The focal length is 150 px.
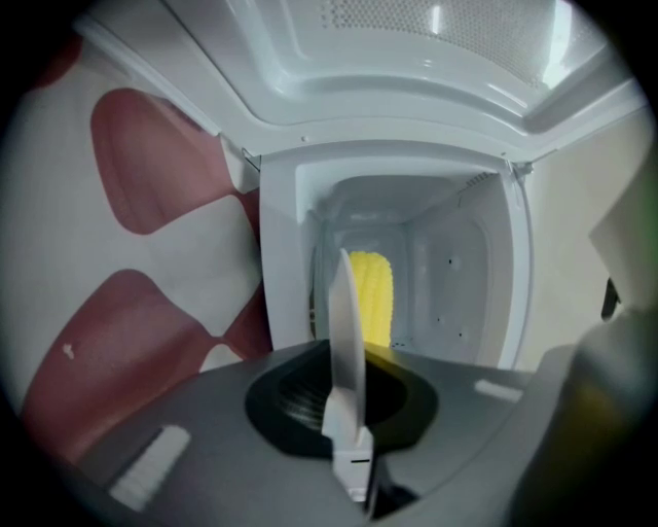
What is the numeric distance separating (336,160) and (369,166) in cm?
2.5

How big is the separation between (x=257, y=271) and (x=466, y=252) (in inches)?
9.70

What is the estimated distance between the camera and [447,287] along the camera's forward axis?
0.22 meters

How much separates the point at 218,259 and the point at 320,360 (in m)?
0.09

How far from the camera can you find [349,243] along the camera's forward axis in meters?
0.36

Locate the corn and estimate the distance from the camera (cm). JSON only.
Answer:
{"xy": [372, 293], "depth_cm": 11.9}

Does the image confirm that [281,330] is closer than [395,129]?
No

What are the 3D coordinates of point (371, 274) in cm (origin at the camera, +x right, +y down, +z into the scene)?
(3.3, 0.9, 12.3)

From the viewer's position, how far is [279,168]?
0.10 meters

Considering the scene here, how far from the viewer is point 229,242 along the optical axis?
0.287ft

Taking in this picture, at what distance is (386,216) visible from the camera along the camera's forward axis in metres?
0.30

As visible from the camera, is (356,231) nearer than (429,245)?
No

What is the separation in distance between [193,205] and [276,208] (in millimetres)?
58

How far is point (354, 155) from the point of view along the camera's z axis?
3.67 inches

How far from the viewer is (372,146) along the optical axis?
8.5cm

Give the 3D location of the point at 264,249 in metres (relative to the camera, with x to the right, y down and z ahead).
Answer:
(-0.050, -0.010, 0.111)

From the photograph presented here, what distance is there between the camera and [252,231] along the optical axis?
0.365ft

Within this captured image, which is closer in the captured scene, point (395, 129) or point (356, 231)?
point (395, 129)
